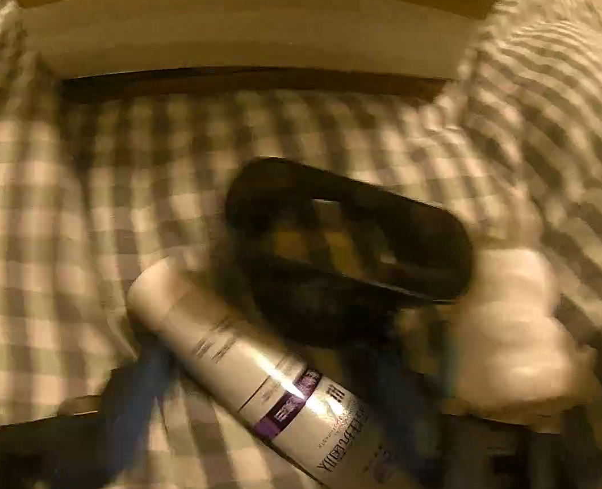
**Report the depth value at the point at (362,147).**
The point at (362,147) sits about 14.4 centimeters away.

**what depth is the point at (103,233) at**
Around 11.4 centimeters.

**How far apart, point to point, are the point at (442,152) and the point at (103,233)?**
Around 14.7 centimeters.

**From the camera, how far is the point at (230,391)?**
About 9.1 centimeters from the camera.

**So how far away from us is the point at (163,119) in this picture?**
Close to 14.9 centimeters.

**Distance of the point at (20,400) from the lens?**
7.0 centimeters.

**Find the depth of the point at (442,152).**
Roughly 14.7 centimeters from the viewpoint.

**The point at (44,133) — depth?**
Looks like 10.8 centimeters.

